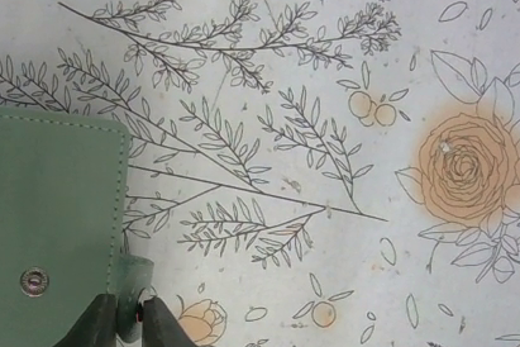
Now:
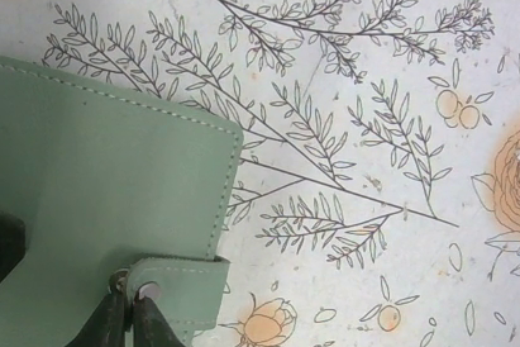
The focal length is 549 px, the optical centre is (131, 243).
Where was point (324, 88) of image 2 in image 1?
[231, 100]
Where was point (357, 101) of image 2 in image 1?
[266, 110]
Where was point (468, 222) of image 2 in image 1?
[398, 216]
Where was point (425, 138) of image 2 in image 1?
[341, 138]
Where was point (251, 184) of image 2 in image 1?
[168, 194]
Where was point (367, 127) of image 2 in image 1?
[279, 132]
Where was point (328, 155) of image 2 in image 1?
[242, 161]
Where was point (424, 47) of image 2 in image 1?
[329, 54]
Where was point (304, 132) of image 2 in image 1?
[216, 142]
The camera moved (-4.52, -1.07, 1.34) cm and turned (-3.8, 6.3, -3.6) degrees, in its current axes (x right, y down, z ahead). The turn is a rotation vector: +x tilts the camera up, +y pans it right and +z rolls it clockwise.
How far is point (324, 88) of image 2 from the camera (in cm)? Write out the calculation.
In image 1: (231, 100)
Lens distortion: small
With the camera's turn undone = (231, 100) rotated by (3.8, -6.3, 3.6) degrees = (181, 68)
Parallax in x = 181 - 324 = -143 px
Pixels from centre = 181 - 131 = 50 px
Depth = (focal length · move right - pixels from centre · move ahead) / parallax = (549 · (-4.52) - 50 · 1.34) / (-143) = (-2481.48 - 67) / (-143) = -2548.48 / (-143) = 17.8 cm
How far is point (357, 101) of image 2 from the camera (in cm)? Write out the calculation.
In image 1: (266, 110)
Lens distortion: small
With the camera's turn undone = (266, 110) rotated by (3.8, -6.3, 3.6) degrees = (214, 81)
Parallax in x = 214 - 357 = -143 px
Pixels from centre = 214 - 131 = 83 px
Depth = (focal length · move right - pixels from centre · move ahead) / parallax = (549 · (-4.52) - 83 · 1.34) / (-143) = (-2481.48 - 111.22) / (-143) = -2592.7 / (-143) = 18.1 cm
